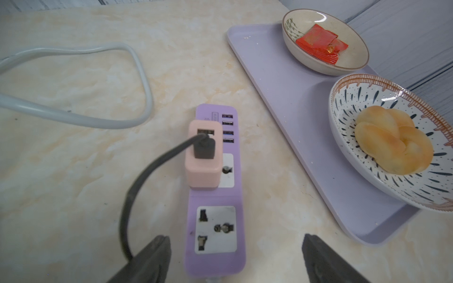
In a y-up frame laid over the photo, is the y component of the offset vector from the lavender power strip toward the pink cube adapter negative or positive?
positive
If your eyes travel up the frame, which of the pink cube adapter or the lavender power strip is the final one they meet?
the pink cube adapter
